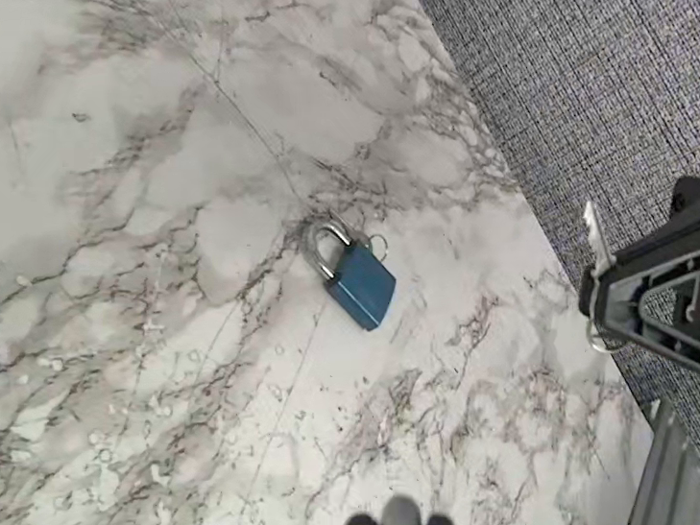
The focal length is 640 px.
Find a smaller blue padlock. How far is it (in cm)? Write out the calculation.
Location: (357, 282)
Opposite edges: (329, 221), (384, 316)
Size in pixels = sqrt((384 - 329)^2 + (316 - 221)^2) = 110 px
Physical size ≈ 6.7 cm
Distance = focal length * physical size / size in pixels = 640 * 6.7 / 110 = 39.0 cm
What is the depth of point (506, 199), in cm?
65.3
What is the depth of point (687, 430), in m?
0.719
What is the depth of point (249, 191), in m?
0.392
